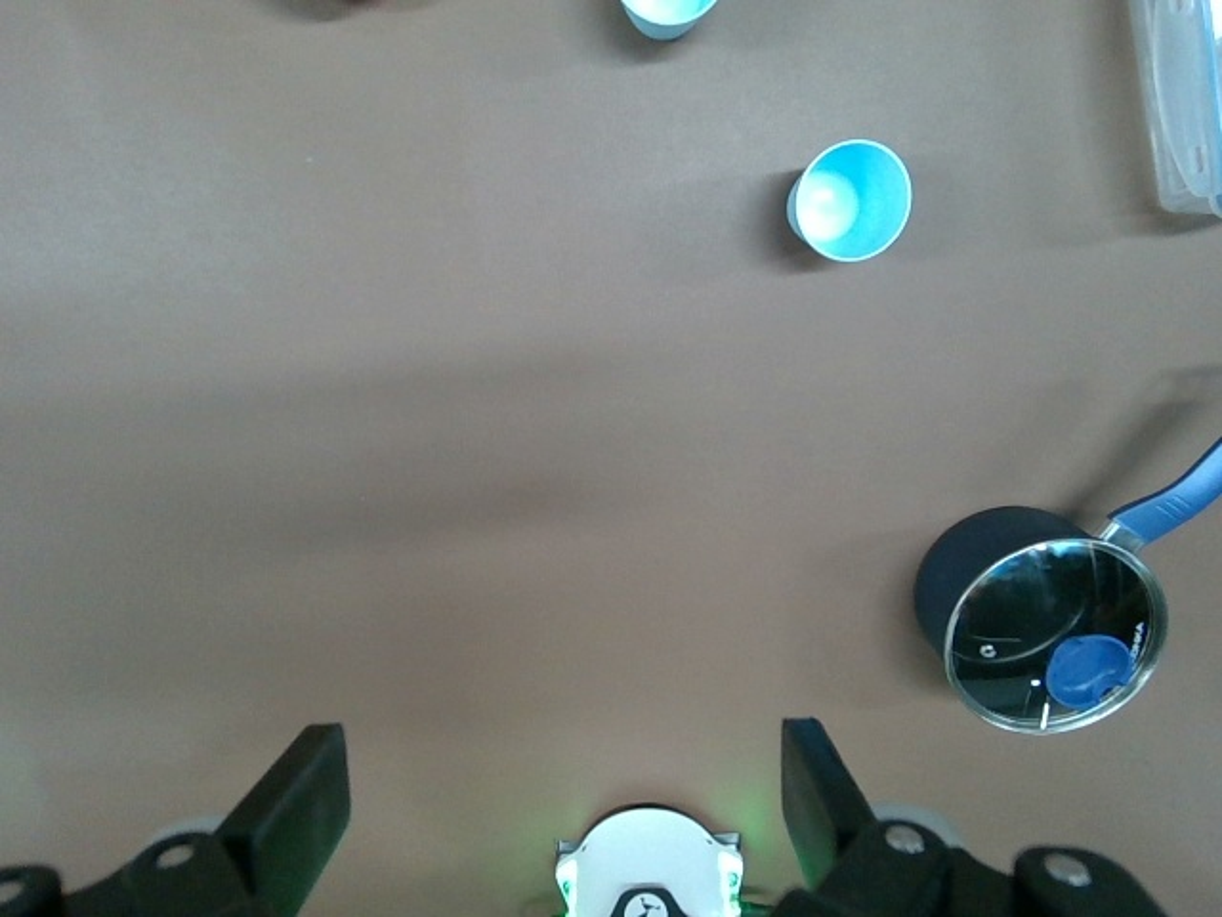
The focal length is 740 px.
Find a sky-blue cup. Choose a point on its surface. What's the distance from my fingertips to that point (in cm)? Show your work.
Where the fingertips would meet: at (567, 730), depth ≈ 16.4 cm
Sky-blue cup: at (850, 201), depth ≈ 54.8 cm
Forward = object depth − fingertip depth = 54.8 − 16.4 = 38.4 cm
Right of the fingertips ≈ 18.6 cm
Down from the fingertips ≈ -25.3 cm
Straight-line distance = √(forward² + right² + down²) = √(38.4² + 18.6² + (-25.3)²) = 49.6 cm
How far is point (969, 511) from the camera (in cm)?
63.7
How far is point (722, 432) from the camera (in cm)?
62.4
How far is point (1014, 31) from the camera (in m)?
0.532
